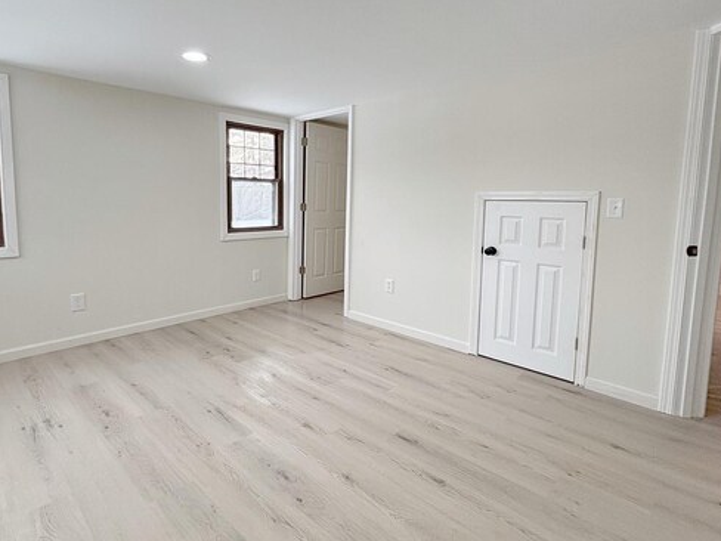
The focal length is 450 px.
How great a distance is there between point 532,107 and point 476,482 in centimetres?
253

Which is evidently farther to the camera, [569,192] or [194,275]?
[194,275]

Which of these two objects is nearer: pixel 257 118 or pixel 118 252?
pixel 118 252

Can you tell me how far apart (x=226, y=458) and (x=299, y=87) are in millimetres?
2961

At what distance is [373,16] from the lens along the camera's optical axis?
2377 mm

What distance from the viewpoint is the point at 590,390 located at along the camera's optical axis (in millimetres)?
3124

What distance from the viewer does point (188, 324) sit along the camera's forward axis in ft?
14.3

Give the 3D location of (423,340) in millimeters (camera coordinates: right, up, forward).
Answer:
(548, -631, 4098)

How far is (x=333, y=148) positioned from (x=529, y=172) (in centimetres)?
287

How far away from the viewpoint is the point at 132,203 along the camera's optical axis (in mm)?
3919

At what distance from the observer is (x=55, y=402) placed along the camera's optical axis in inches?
103

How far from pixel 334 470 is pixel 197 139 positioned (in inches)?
138

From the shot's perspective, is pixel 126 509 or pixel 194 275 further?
pixel 194 275

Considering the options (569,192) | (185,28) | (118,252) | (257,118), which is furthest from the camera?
(257,118)

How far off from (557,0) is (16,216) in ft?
12.2

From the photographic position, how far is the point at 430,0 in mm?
2201

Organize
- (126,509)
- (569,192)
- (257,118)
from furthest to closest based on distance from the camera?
(257,118) > (569,192) > (126,509)

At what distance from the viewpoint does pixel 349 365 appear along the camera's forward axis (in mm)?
3426

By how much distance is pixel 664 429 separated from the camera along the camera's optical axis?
262cm

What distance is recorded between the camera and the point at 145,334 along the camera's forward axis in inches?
158

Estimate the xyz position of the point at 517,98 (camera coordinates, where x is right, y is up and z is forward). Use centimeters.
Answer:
(112, 123, 338)

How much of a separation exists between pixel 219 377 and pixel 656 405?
2786 mm

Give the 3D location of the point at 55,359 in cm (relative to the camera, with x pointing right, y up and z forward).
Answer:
(-236, -69, 333)
